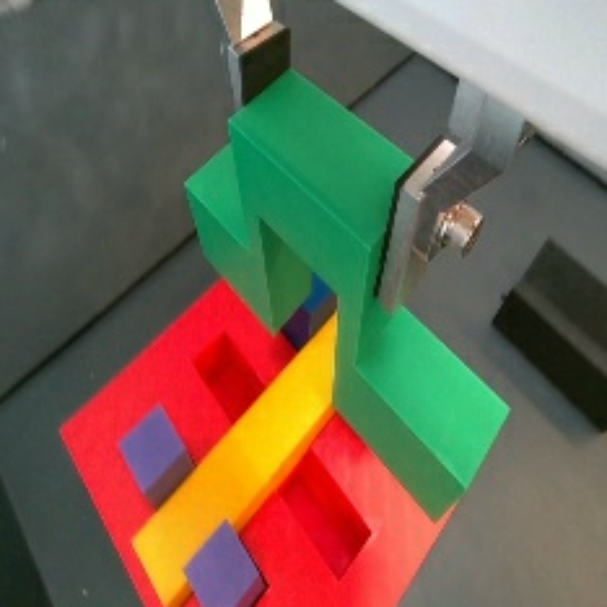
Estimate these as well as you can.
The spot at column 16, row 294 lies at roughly 14.1 inches from the camera.
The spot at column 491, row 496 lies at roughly 13.6 inches from the camera.
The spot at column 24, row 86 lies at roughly 13.7 inches from the camera.
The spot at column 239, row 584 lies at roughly 8.4 inches from the camera.
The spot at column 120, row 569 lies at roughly 12.3 inches from the camera.
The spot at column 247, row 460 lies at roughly 10.6 inches from the camera.
